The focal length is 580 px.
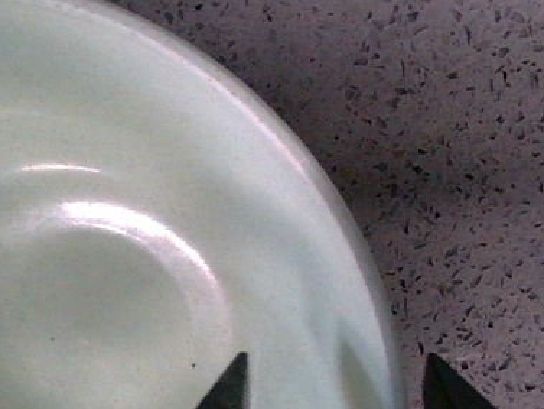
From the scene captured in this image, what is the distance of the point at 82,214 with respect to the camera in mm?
127

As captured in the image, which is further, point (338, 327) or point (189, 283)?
point (189, 283)

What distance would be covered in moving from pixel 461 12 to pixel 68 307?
0.11 m

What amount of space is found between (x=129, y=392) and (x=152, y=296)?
2.4cm

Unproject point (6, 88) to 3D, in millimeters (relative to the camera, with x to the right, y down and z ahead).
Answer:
(-47, -20, 102)

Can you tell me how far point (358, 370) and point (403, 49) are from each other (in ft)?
0.26

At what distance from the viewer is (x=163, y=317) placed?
0.13m

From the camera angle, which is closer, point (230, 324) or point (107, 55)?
point (107, 55)

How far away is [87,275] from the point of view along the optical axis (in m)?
0.13

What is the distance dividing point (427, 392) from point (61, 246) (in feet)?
0.28

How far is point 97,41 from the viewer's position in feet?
0.27

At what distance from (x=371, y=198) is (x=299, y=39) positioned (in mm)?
40

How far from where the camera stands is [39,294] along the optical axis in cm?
13.3

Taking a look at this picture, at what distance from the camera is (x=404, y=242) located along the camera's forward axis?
0.436 ft

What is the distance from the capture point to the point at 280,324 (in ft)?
0.39

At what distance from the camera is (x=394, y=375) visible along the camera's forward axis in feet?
0.26

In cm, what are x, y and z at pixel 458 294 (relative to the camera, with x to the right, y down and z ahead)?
(4.4, 2.1, 13.3)

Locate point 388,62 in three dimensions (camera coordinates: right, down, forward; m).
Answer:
(0.027, -0.032, 0.132)

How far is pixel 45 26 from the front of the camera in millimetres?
83

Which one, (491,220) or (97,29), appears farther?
(491,220)

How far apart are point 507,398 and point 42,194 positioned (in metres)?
0.12
